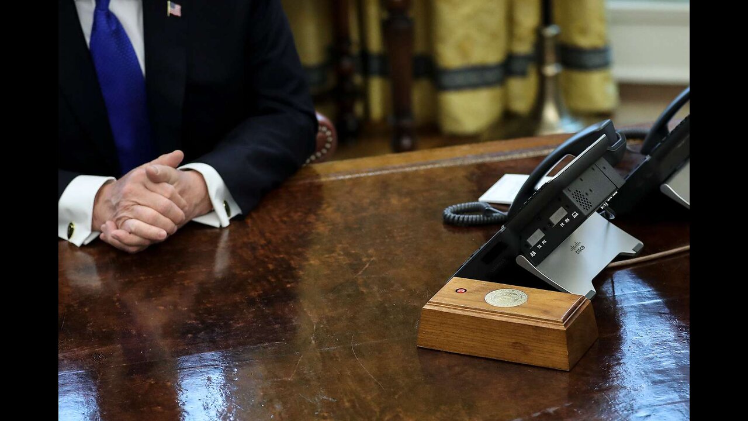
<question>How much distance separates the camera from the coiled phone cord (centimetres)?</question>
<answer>162 centimetres</answer>
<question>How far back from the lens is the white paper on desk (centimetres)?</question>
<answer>172 centimetres</answer>
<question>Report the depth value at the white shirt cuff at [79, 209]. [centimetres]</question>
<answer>172 centimetres</answer>
